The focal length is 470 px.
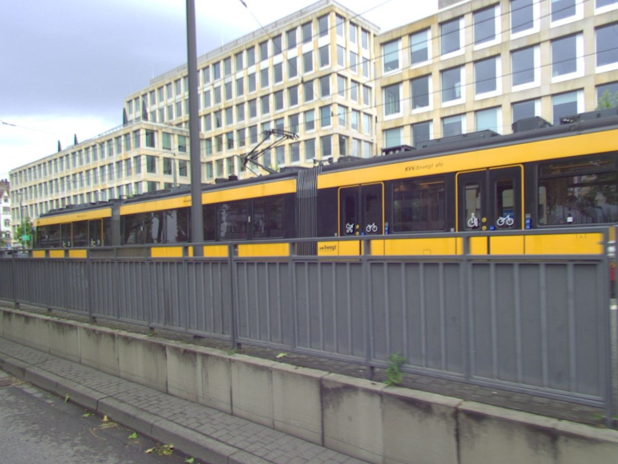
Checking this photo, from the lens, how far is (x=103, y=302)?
564 centimetres

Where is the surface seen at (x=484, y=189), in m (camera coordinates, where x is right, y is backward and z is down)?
(4.79, -12.76, -1.11)

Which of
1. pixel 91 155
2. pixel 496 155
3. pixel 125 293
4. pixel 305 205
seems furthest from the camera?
pixel 91 155

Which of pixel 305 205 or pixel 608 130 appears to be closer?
pixel 608 130

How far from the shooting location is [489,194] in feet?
41.3

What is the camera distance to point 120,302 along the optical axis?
543cm

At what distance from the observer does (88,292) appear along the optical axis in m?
5.94

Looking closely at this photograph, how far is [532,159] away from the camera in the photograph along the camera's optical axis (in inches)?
386

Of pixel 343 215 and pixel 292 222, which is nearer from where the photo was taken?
pixel 343 215

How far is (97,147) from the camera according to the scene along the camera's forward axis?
78.1m

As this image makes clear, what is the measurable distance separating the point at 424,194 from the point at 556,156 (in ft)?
13.7

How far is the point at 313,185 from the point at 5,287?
8.31 m

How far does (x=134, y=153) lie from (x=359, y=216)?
63.2 meters

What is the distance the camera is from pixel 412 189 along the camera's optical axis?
13.9m

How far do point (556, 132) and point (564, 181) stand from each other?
2536 millimetres

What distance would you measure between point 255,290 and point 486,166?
8160mm

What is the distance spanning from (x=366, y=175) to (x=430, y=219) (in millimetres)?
2618

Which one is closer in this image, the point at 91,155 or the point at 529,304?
the point at 529,304

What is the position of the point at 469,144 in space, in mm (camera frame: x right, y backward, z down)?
(3758, -10951, -1982)

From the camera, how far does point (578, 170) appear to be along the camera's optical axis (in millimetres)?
11268

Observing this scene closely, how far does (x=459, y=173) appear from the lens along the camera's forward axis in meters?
10.9

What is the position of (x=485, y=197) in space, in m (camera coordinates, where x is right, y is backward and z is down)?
(4.76, -12.56, -0.90)

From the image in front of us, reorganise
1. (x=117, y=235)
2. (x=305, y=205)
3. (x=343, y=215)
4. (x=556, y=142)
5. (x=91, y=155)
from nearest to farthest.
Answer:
1. (x=556, y=142)
2. (x=343, y=215)
3. (x=305, y=205)
4. (x=117, y=235)
5. (x=91, y=155)
